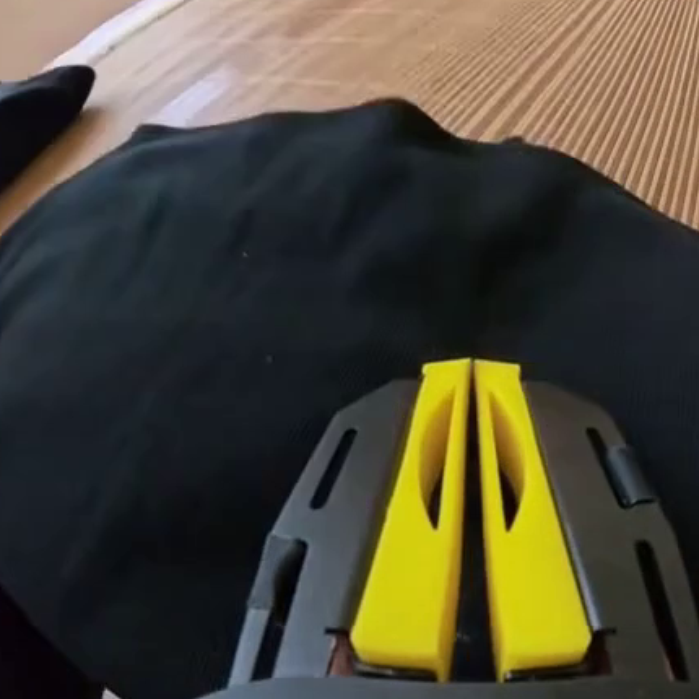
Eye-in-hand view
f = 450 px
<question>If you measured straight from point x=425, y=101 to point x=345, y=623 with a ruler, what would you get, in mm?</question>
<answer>333 mm</answer>
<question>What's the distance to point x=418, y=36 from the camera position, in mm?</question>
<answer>378 mm</answer>
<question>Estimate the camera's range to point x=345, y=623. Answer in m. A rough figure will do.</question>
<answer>0.06 m</answer>
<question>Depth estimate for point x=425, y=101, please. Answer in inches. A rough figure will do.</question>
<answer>12 in</answer>
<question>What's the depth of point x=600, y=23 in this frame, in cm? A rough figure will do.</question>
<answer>36 cm</answer>
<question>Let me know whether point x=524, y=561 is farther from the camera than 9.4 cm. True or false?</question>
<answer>false</answer>
